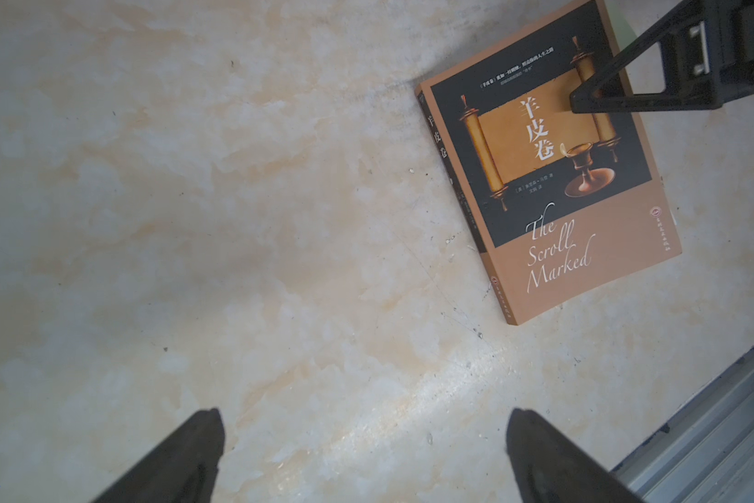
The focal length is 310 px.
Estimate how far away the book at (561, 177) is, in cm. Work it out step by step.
Real size ≈ 20.6 cm
Opposite edges: (506, 39), (603, 283)
Apparent size = √((603 − 506)² + (283 − 39)²) = 263 px
Depth = focal length × real size / apparent size = 310 × 20.6 / 263 = 24.3 cm
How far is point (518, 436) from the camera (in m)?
0.086
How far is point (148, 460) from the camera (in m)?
0.070
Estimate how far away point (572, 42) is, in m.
0.242
